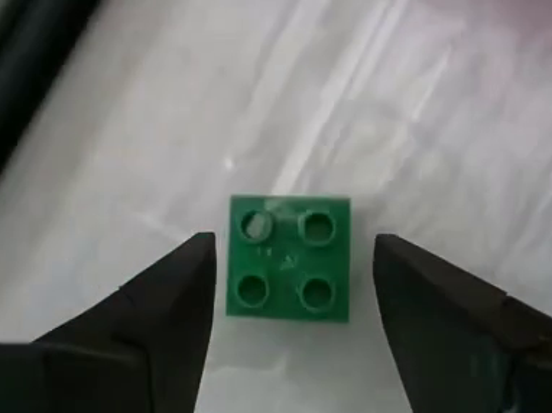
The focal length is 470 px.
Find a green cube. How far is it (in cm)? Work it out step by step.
Location: (289, 230)
Edge pixels: (287, 318), (291, 197)
Apparent span = √((291 - 287)² + (318 - 197)²) = 121 px
Real span ≈ 3.0 cm
Depth = focal length · real span / apparent span = 470 · 3.0 / 121 = 11.7 cm
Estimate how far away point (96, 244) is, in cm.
15.1
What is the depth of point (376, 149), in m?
0.139
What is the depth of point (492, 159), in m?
0.133
